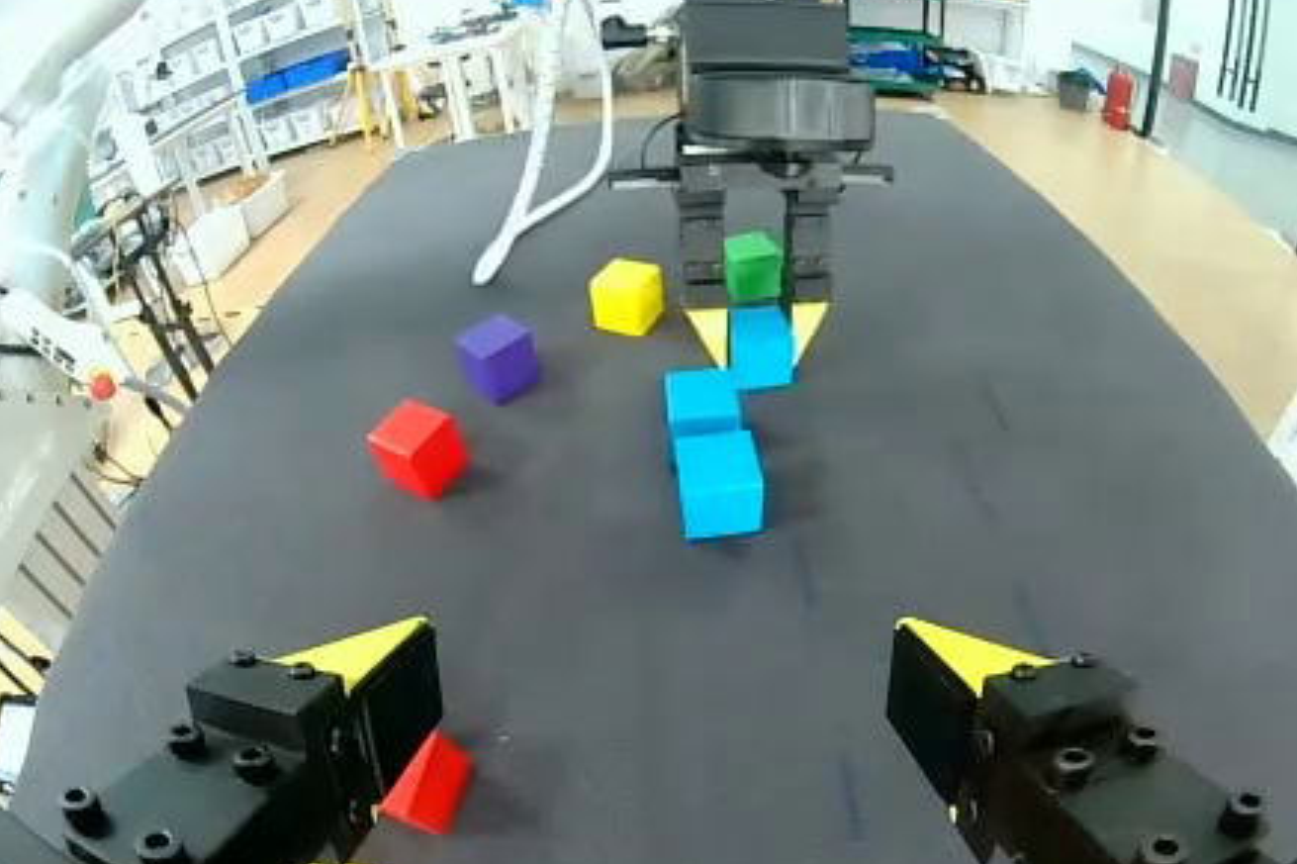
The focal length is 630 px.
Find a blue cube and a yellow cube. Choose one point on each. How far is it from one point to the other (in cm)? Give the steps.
Blue cube: pixel (716, 467), depth ~ 23.6 cm
Yellow cube: pixel (624, 295), depth ~ 33.7 cm
Offset in the image plane ~ 9.5 cm
Depth offset = 33.7 - 23.6 = 10.1 cm
Total distance = sqrt(offset in the image plane**2 + depth offset**2) = sqrt(9.5**2 + 10.1**2) = 13.9 cm
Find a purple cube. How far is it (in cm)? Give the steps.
Pixel: (500, 363)
Opposite edges: (482, 323), (516, 392)
Size in the image = sqrt((516 - 482)**2 + (392 - 323)**2) = 77 px
True size ~ 4.0 cm
Distance = focal length * true size / size in the image = 630 * 4.0 / 77 = 32.7 cm
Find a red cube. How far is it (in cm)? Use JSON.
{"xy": [419, 452], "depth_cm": 25.2}
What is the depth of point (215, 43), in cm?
310.2
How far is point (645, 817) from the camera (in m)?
0.163
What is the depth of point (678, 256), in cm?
42.1
